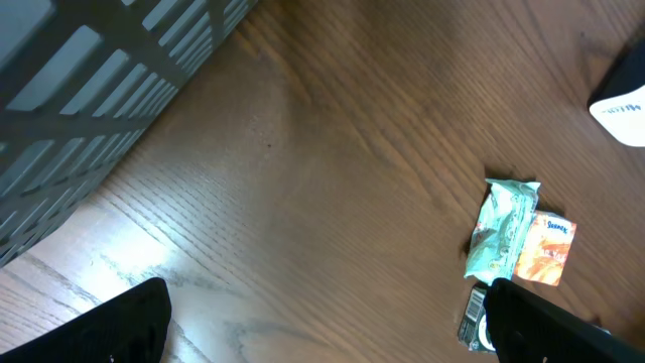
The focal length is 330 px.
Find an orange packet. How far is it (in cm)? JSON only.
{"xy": [551, 231], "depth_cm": 34.8}
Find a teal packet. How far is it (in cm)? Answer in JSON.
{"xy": [505, 220], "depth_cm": 33.1}
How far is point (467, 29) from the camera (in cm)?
32.8
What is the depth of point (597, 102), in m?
0.361
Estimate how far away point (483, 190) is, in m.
0.355
